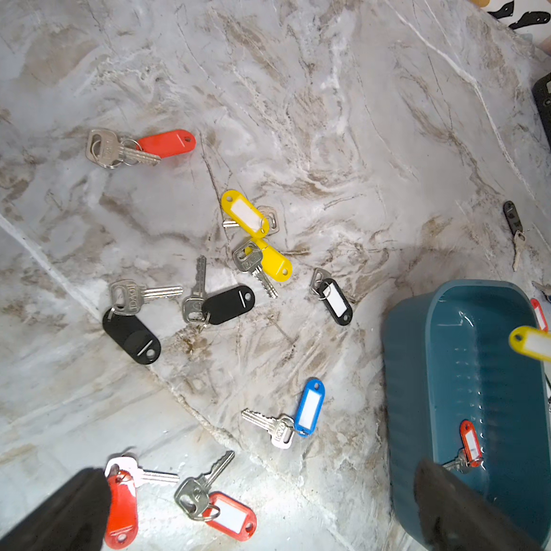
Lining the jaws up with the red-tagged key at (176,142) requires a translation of 7.0 cm to the left and 7.6 cm up.
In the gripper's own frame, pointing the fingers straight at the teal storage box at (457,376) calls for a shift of 22.1 cm to the right and 15.1 cm down.
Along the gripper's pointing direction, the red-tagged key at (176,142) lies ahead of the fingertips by 22.5 cm.
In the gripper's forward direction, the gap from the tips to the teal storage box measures 22.8 cm.
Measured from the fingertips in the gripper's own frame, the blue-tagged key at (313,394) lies 4.6 cm to the right, 11.6 cm down and 16.2 cm forward.
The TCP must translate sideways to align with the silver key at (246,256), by 1.4 cm to the left.
